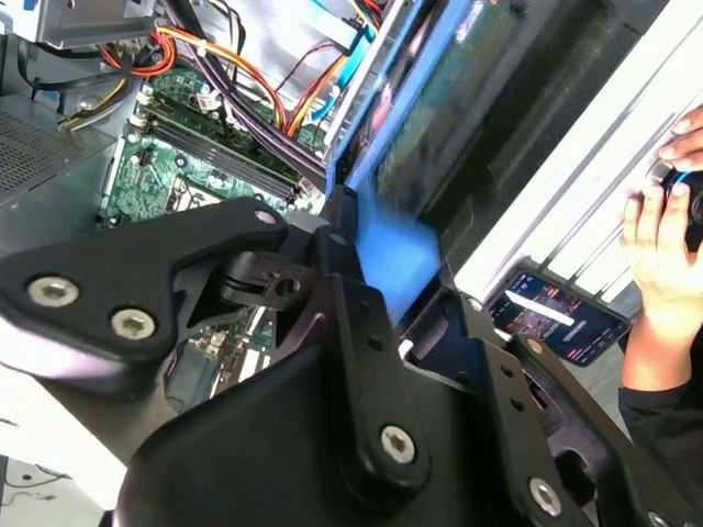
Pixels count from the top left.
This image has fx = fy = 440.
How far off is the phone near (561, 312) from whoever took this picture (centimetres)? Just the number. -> 47
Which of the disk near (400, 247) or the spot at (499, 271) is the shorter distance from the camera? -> disk near (400, 247)
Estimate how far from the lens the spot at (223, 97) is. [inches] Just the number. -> 12
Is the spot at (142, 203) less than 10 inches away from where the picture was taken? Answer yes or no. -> no
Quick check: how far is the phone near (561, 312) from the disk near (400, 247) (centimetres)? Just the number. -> 41
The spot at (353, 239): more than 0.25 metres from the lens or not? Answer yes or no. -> no
